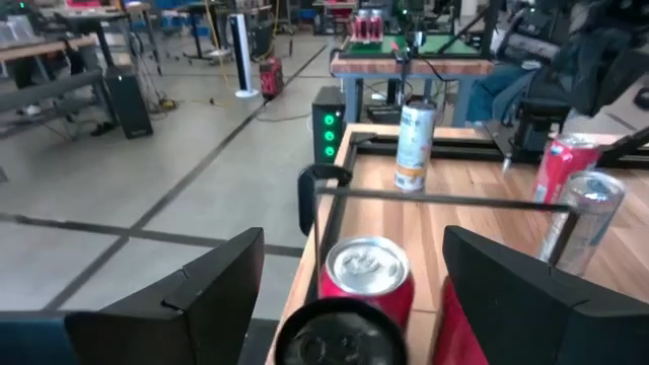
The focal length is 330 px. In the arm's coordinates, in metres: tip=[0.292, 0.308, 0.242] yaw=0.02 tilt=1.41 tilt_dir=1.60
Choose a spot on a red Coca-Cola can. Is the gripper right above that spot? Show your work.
Red Coca-Cola can: at (366, 274)
Spot straight below the gripper: (359, 343)
Error right in the picture ≈ 0.009 m
Error up in the picture ≈ 0.070 m
Picture right, in the arm's axes = (cos(yaw), sin(yaw)) = (cos(0.02), sin(0.02)) = (1.000, 0.020)
Picture up, in the arm's axes = (-sin(yaw), cos(yaw)) = (-0.020, 1.000)
Move = error right × picture right + error up × picture up = 0.009 × (1.000, 0.020) + 0.070 × (-0.020, 1.000) = (0.008, 0.070) m
Goal = tip + move = (0.292, 0.308) + (0.008, 0.070) = (0.300, 0.378) m
Length of the move = √(0.008² + 0.070²) = 0.070 m
Lined up (within 0.02 m)? 0.070 ≥ 0.02, so no
